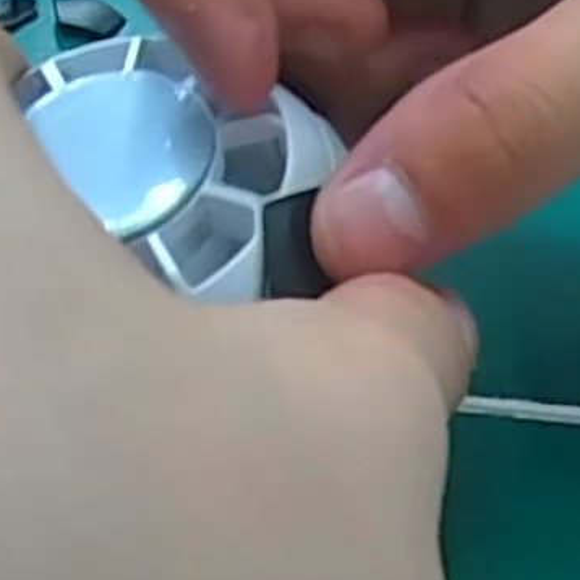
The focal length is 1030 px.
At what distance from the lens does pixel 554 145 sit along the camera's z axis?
11.8cm

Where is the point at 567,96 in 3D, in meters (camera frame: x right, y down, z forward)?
(0.030, -0.021, 0.116)

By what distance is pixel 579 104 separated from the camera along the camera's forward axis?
11.7 cm

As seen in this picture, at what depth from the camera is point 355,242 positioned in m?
0.122

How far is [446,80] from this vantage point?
0.122m

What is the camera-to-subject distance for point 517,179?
0.120 meters

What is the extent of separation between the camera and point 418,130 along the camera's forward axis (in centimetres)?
12.1

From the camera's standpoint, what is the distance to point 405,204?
120 millimetres

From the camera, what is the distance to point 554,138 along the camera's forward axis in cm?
11.8

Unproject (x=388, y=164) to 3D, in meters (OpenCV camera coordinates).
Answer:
(0.011, -0.014, 0.121)

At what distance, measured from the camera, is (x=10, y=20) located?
27.4 cm

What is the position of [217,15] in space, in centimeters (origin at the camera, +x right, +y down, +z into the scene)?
(-0.8, -3.0, 11.4)

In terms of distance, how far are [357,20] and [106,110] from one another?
3.4 centimetres

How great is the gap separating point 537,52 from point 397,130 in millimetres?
17
